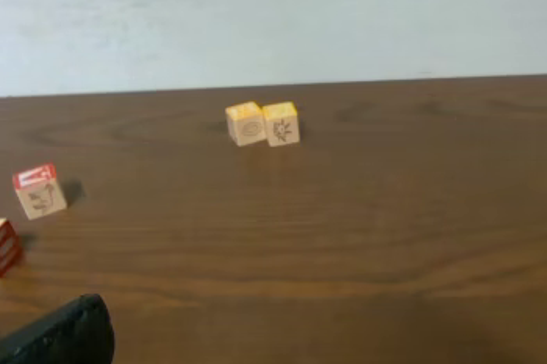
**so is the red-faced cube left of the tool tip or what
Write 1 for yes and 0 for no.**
1

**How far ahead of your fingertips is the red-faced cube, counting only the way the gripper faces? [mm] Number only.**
278

